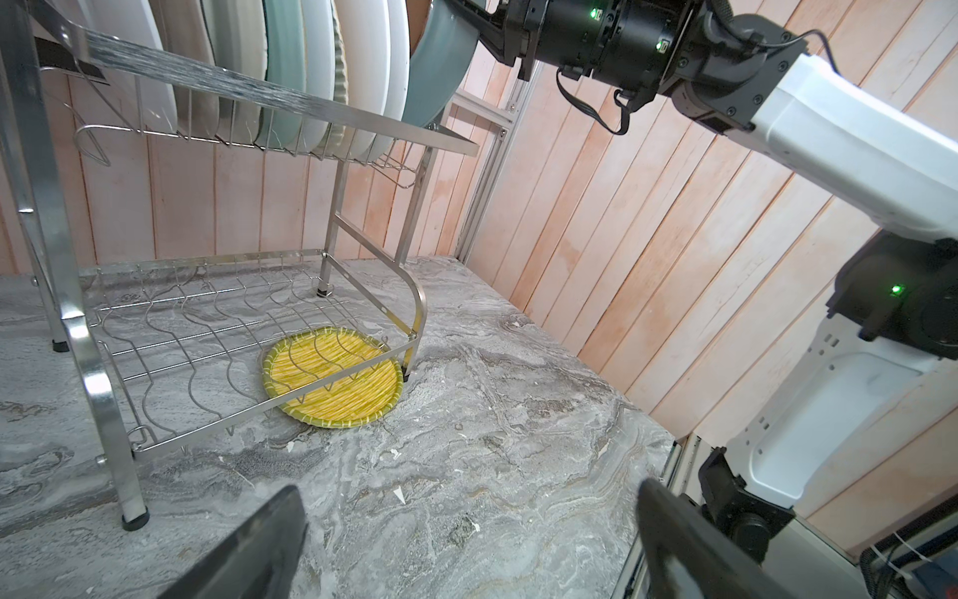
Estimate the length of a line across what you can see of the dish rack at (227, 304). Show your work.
Actual size ~ 27.6 cm
Edges: (113, 482), (242, 75)
Size in pixels = sqrt((242 - 113)**2 + (482 - 75)**2) = 427 px
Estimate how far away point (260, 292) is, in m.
0.559
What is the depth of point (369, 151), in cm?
32.7
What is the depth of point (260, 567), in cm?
7.5
